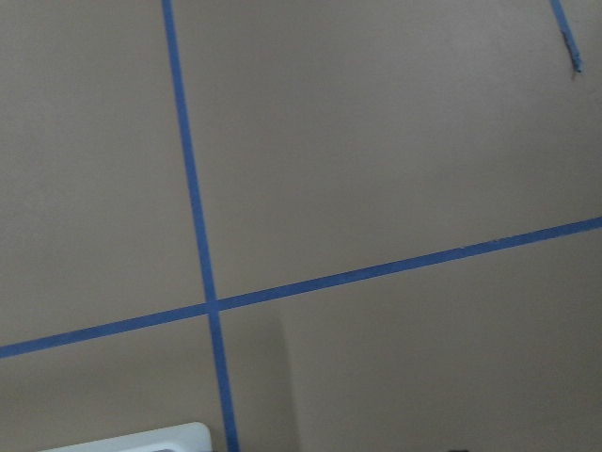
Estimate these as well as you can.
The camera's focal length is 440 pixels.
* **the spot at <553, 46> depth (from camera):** 18 inches.
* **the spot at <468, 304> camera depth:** 16 inches.
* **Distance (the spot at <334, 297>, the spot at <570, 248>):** 9 inches.
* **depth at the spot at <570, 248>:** 16 inches.
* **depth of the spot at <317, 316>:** 15 inches.
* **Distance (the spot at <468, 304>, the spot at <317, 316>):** 5 inches.
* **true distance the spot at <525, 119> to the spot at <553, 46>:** 4 inches.
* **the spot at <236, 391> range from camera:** 15 inches.
